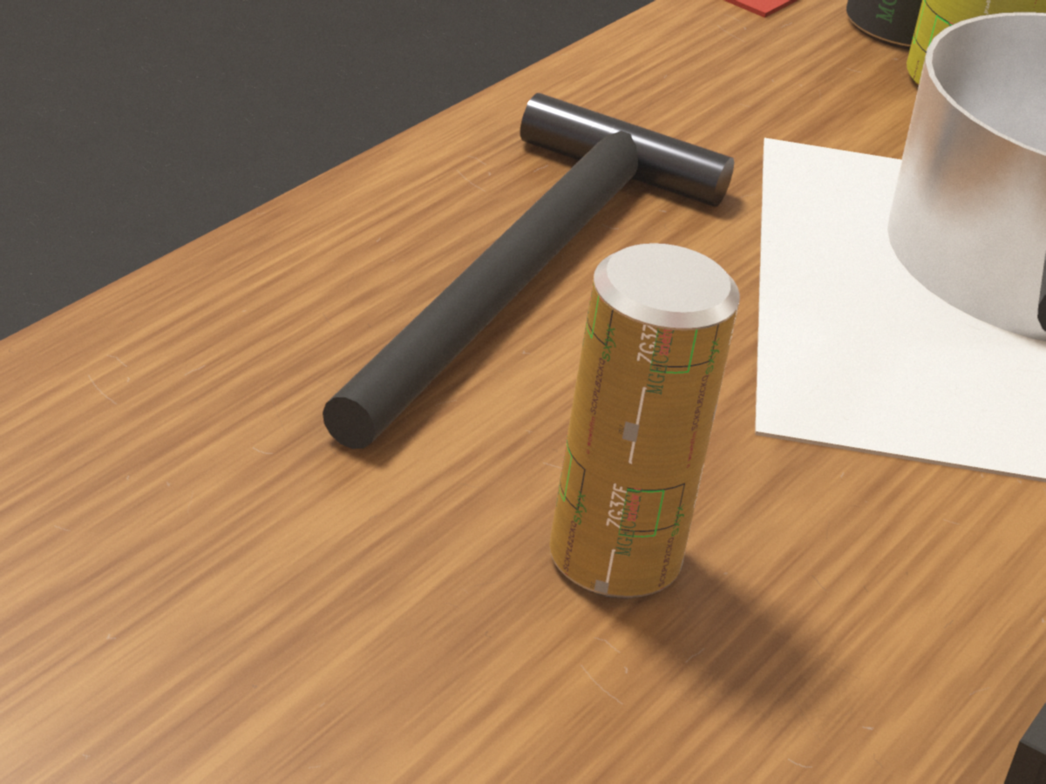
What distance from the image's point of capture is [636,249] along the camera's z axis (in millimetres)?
741

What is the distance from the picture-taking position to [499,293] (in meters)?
0.918

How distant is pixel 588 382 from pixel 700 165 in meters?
0.316

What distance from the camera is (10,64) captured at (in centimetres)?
269.1

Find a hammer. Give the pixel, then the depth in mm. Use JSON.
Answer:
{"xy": [522, 252], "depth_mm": 941}

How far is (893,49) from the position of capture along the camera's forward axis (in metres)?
1.224

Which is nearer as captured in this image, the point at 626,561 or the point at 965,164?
the point at 626,561

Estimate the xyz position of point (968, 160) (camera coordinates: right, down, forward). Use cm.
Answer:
(20.8, -10.8, 95.1)

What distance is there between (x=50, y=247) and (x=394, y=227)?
4.732 ft

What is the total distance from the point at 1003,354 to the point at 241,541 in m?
0.384

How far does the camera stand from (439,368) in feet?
2.876

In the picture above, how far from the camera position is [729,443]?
879 millimetres

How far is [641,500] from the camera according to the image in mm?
755

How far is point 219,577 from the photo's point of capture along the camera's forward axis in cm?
77.0

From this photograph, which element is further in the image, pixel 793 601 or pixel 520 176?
pixel 520 176

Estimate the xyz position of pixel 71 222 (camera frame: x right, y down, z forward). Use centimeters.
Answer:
(-53.1, -20.0, 239.5)

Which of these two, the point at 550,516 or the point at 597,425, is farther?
the point at 550,516

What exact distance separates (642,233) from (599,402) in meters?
0.289
